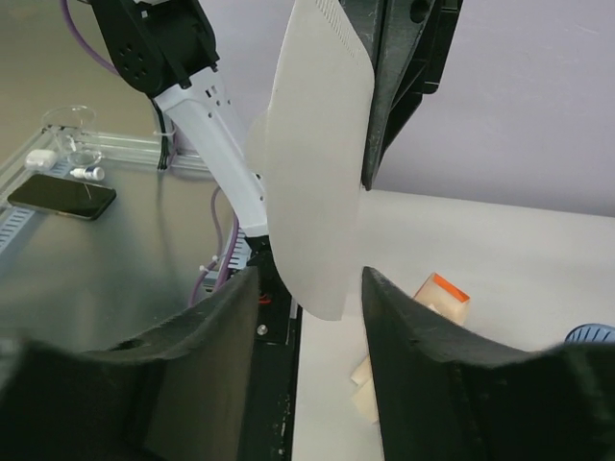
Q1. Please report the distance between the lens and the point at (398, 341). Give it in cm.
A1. It's roughly 8.6 cm from the lens.

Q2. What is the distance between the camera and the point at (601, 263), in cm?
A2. It's about 69.3 cm away.

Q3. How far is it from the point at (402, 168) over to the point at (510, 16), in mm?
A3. About 317 mm.

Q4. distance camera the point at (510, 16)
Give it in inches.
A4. 22.7 in or so.

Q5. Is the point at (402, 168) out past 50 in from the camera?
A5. No

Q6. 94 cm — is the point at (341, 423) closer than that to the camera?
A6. Yes

